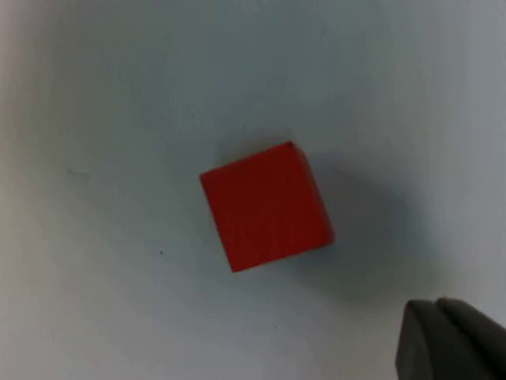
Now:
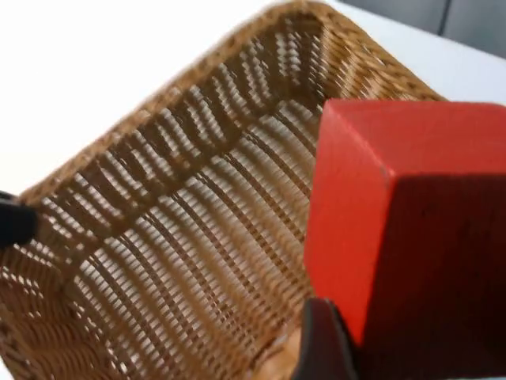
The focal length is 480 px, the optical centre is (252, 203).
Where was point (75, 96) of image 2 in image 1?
out of view
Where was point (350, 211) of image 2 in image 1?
moved
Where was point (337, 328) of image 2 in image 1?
on the gripper
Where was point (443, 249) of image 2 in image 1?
moved
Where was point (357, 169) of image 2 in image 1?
moved
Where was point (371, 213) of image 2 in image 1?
moved
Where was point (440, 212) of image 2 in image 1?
moved
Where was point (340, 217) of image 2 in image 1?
moved
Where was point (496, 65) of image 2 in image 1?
out of view
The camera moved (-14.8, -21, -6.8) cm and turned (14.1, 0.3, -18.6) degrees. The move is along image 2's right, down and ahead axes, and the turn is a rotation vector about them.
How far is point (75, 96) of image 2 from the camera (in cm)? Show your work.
Match in image 1: out of view, so can't triangulate
Estimated depth ≈ 54.1 cm
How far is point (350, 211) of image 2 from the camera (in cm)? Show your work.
Match in image 1: it moved, so can't triangulate
Estimated depth ≈ 10.6 cm
